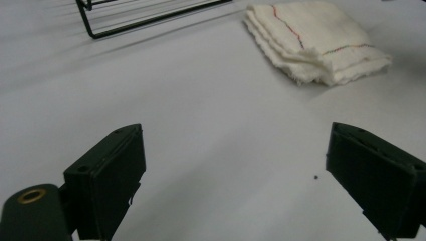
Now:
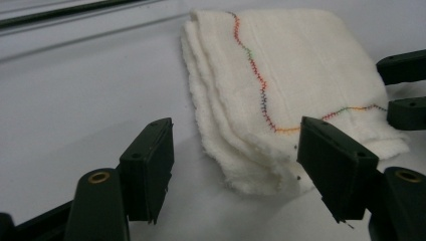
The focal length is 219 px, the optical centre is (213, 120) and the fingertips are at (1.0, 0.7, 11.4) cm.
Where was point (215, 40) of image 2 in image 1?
[266, 18]
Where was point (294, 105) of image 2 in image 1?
[318, 45]
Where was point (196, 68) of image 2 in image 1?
[259, 33]
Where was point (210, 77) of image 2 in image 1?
[268, 35]
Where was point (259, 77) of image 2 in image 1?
[295, 33]
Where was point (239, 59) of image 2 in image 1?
[281, 26]
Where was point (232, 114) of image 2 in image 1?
[286, 48]
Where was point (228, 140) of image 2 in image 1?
[288, 57]
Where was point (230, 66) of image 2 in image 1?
[278, 29]
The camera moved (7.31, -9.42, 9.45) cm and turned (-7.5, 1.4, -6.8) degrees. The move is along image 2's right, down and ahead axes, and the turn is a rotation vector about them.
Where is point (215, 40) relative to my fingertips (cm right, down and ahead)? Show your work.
Same point in image 1: (266, 18)
Lens distortion: small
With the camera's turn undone = (266, 18) rotated by (7.5, -1.4, 6.8) degrees = (278, -11)
Disparity in x = 278 - 215 = 63 px
Pixels from centre = 278 - 213 = 65 px
Depth = (focal length × move right - pixels from centre × move ahead) / disparity = (219 × 7.31 - 65 × 9.45) / 63 = (1600.89 - 614.25) / 63 = 986.64 / 63 = 15.7 cm
Right of the camera = (x - centre x) × depth / focal length = (215 - 213) × 15.7 / 219 = 0.1 cm
Down from the camera = (y - centre y) × depth / focal length = (40 - 120) × 15.7 / 219 = -5.7 cm
From the fingertips = (right, down, depth) - fingertips = (0.1, -5.7, 15.7) - (1.0, 0.7, 11.4) = (-0.9, -6.4, 4.3) cm
Between the fingers? no
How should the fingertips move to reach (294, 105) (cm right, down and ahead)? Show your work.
Same point in image 1: (318, 45)
Lens distortion: small
With the camera's turn undone = (318, 45) rotated by (7.5, -1.4, 6.8) degrees = (327, 26)
Disparity in y = 26 - 105 = -79 px
Pixels from centre = 26 - 120 = -94 px
Depth = (focal length × move down - pixels from centre × move ahead) / disparity = (219 × (-9.42) - (-94) × 9.45) / (-79) = (-2062.98 - (-888.3)) / (-79) = -1174.68 / (-79) = 14.9 cm
Right of the camera = (x - centre x) × depth / focal length = (294 - 213) × 14.9 / 219 = 5.5 cm
Down from the camera = (y - centre y) × depth / focal length = (105 - 120) × 14.9 / 219 = -1.0 cm
From the fingertips = (right, down, depth) - fingertips = (5.5, -1.0, 14.9) - (1.0, 0.7, 11.4) = (4.5, -1.7, 3.5) cm
Between the fingers? no
